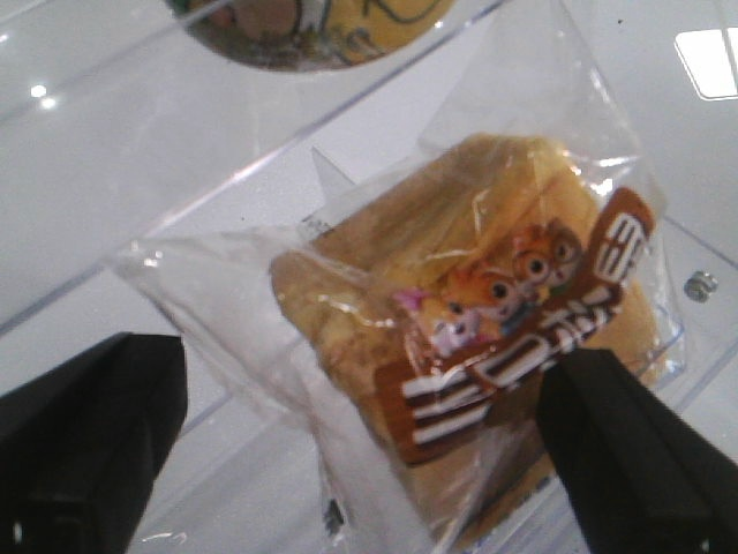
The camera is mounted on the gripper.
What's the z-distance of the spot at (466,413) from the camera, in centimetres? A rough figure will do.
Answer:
10 centimetres or so.
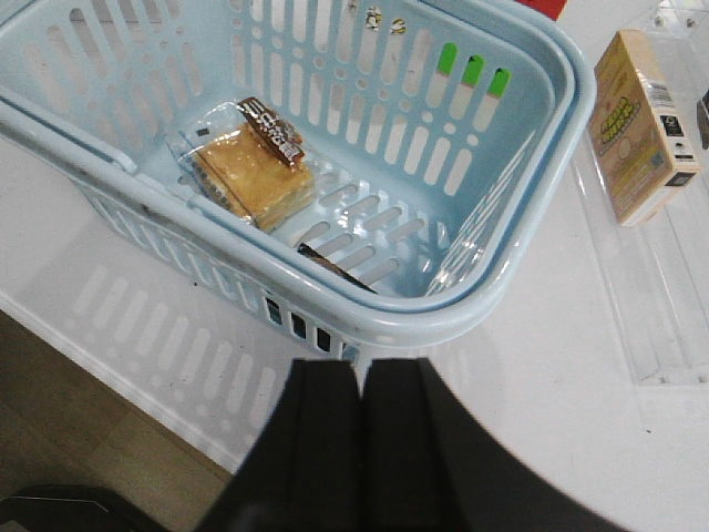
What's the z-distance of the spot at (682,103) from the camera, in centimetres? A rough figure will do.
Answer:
46 centimetres or so.
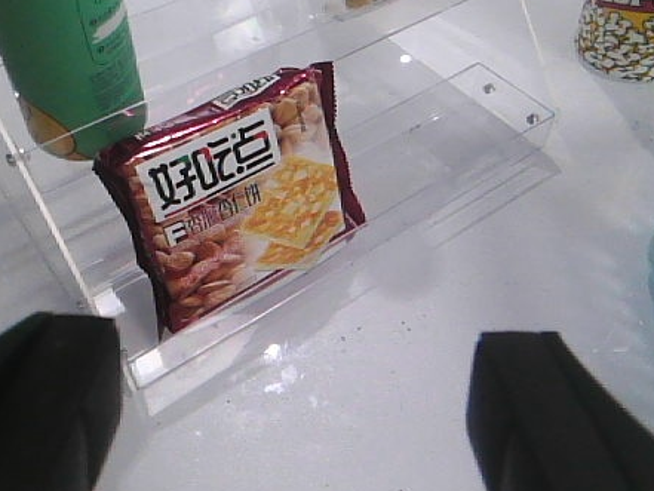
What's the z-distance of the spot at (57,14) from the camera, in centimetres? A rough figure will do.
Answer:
32 centimetres or so.
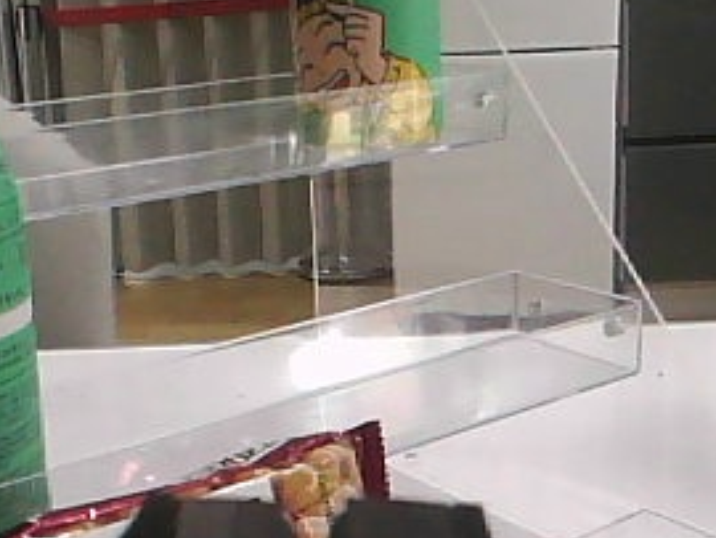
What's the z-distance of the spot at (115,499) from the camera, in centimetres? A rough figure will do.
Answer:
38 centimetres or so.
